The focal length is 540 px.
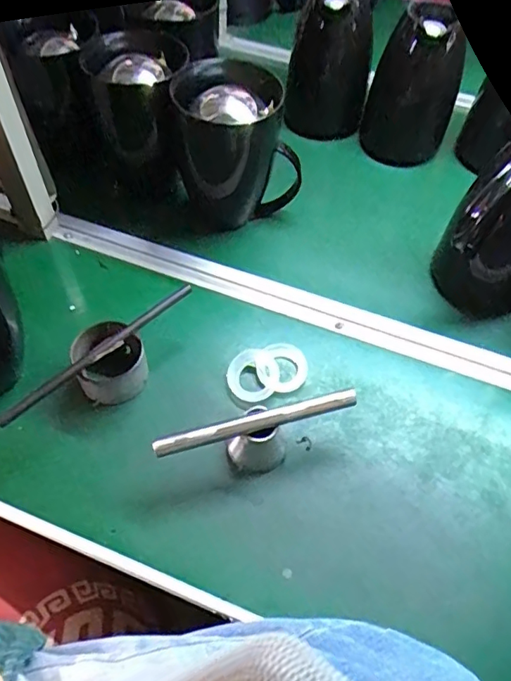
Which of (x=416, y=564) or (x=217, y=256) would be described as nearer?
(x=416, y=564)

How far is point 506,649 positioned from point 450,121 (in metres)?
0.699

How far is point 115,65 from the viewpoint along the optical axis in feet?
2.288

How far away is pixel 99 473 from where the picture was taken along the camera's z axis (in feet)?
1.739

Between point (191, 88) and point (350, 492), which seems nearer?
point (350, 492)

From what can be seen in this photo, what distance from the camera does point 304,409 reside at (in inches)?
20.87

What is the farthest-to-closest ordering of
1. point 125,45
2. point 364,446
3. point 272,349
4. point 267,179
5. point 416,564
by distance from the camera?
point 125,45 → point 267,179 → point 272,349 → point 364,446 → point 416,564

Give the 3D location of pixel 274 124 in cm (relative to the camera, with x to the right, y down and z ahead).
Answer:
(2.2, -25.5, 63.6)

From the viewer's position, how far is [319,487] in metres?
0.552

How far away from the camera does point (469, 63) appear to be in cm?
76.1

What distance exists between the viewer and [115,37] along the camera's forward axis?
0.732 metres

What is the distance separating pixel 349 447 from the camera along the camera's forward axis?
0.572 meters

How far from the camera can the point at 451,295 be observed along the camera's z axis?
0.697 m

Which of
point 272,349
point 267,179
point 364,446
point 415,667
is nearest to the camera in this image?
point 415,667

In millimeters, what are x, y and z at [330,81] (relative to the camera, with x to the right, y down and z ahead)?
(115, -397, 824)

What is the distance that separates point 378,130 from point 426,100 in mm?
81

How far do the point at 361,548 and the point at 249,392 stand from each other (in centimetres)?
19.8

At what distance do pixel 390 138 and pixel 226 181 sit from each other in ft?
1.027

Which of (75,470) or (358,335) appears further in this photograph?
(358,335)

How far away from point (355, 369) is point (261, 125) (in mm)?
307

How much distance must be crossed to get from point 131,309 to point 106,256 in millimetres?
96

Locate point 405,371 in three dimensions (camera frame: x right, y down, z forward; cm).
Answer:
(17.7, 3.7, 63.8)

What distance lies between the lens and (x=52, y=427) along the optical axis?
0.550 meters
